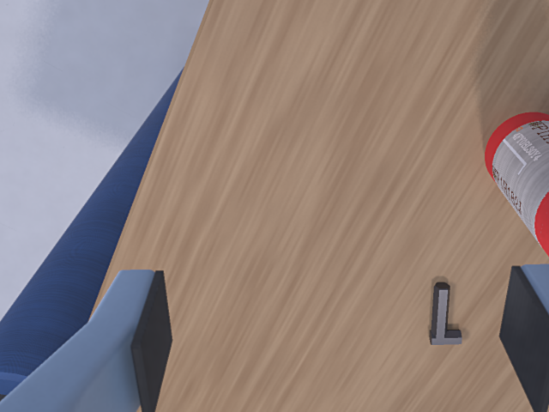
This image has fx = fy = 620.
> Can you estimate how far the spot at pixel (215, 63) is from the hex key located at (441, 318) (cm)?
19 cm
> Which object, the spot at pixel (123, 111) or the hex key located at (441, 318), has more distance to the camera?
the spot at pixel (123, 111)
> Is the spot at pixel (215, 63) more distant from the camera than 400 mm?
no
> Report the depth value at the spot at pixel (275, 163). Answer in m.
0.33 m
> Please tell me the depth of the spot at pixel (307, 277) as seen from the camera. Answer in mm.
363 mm
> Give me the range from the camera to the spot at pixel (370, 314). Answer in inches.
15 in
